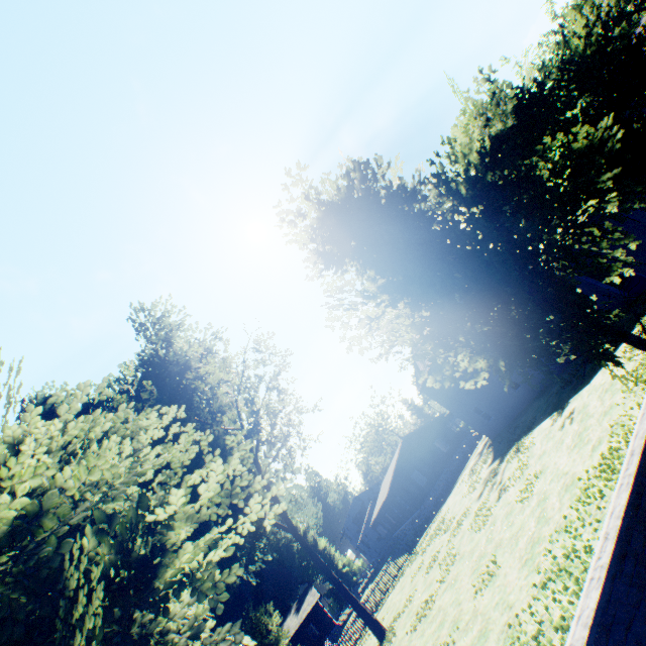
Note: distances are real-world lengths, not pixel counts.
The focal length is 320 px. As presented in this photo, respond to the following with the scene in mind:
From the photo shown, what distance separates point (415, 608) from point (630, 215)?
1983 centimetres

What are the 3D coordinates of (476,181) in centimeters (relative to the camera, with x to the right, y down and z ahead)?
(208, -191, 436)

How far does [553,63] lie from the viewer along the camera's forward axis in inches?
336

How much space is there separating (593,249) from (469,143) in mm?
2545

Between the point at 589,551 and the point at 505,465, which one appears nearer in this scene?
the point at 589,551

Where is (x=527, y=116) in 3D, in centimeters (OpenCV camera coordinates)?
(531, -536, 839)

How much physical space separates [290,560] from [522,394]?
5281 cm

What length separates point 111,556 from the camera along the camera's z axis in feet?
7.18

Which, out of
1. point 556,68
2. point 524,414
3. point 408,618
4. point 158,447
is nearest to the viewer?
point 158,447

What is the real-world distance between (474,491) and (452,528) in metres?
2.64

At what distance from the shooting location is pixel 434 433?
3972 centimetres

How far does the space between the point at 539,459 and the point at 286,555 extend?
5758 centimetres

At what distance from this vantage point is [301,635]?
1591 inches

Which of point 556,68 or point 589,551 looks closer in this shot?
point 589,551

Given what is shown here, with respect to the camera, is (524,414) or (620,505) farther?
(524,414)

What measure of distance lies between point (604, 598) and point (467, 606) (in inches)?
314

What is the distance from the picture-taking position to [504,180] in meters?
4.87

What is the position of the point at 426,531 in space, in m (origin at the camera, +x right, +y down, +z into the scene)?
(9.01, 18.16, 28.14)

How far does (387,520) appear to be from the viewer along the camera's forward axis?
154ft

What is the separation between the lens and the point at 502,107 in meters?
4.16

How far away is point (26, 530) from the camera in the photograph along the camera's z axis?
2.13 m

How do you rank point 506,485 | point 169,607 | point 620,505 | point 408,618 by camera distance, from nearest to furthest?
1. point 169,607
2. point 620,505
3. point 506,485
4. point 408,618

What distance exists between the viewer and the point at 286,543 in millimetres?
57438
